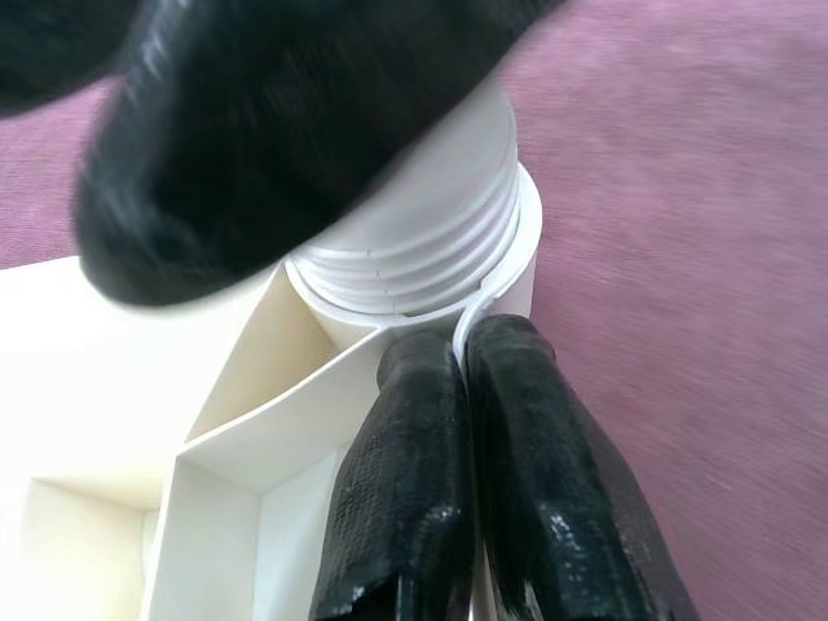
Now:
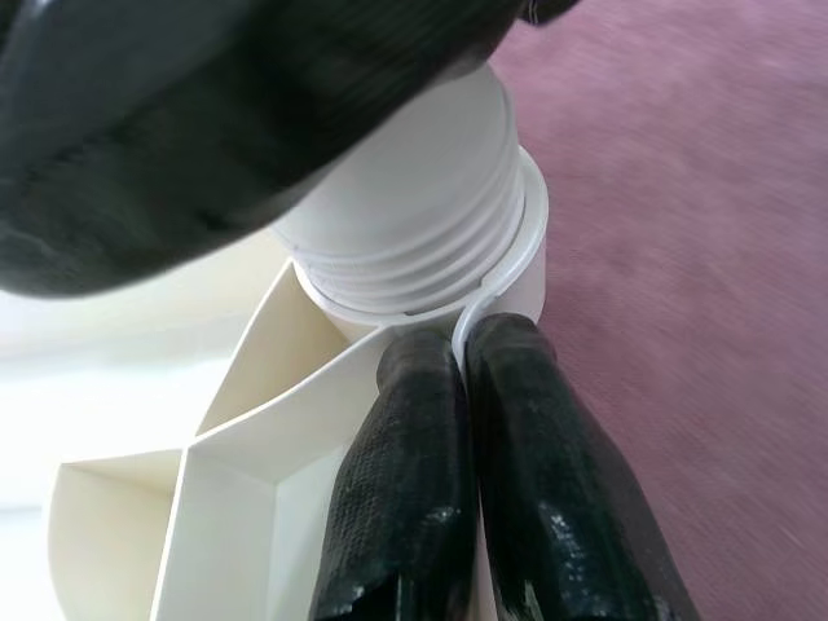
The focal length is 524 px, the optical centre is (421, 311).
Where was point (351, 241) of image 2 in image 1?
moved
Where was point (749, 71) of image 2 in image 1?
[649, 52]
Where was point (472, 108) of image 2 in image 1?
moved
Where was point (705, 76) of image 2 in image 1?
[611, 57]
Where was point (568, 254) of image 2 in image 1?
hidden
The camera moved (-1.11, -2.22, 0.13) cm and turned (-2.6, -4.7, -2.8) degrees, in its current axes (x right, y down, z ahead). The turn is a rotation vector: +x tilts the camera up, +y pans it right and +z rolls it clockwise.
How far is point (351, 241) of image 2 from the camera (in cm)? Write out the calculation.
Same point in image 1: it moved, so can't triangulate
Depth ≈ 8.3 cm
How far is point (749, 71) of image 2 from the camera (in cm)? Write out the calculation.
Same point in image 1: (649, 52)
Lens distortion: small
Without the rotation = (649, 52) rotated by (2.6, 4.7, 2.8) degrees = (723, 23)
Shift in y = 23 − 71 = -48 px
Pixels from centre = 23 − 311 = -288 px
Depth = (focal length × move down − pixels from centre × move ahead) ÷ shift = (524 × (-2.22) − (-288) × 0.13) ÷ (-48) = (-1163.28 − (-37.44)) ÷ (-48) = -1125.84 ÷ (-48) = 23.5 cm
